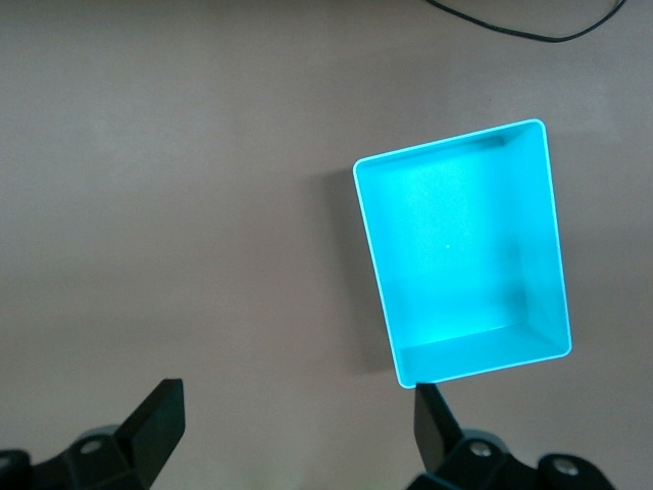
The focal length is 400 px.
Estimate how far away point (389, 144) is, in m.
0.581
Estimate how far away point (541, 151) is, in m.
0.495
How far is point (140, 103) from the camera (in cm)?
57.8
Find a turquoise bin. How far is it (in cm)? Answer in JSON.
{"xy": [459, 209], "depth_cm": 59.5}
